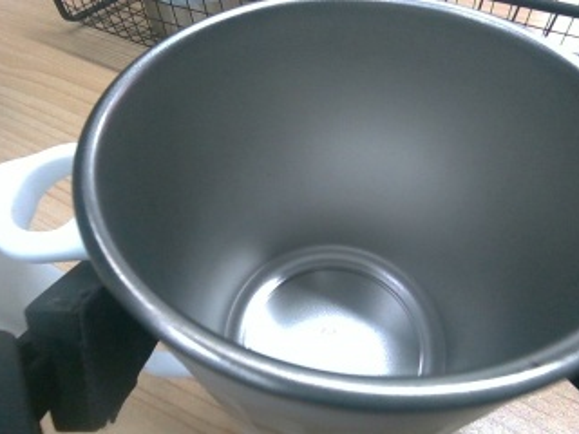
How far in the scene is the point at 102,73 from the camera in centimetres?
27.3

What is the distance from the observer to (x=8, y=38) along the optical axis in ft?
1.034

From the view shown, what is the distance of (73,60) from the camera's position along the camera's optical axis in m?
0.287

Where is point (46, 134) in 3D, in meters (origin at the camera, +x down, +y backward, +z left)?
(-0.048, -0.235, 0.143)

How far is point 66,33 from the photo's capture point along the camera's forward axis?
0.314m

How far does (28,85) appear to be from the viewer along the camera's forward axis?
27.0cm

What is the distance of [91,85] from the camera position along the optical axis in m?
0.264

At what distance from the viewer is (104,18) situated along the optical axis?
1.054 feet

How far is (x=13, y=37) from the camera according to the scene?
0.316 m

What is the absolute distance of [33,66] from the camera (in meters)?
0.286

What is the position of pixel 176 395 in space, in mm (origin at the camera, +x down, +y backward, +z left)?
(62, -138, 39)
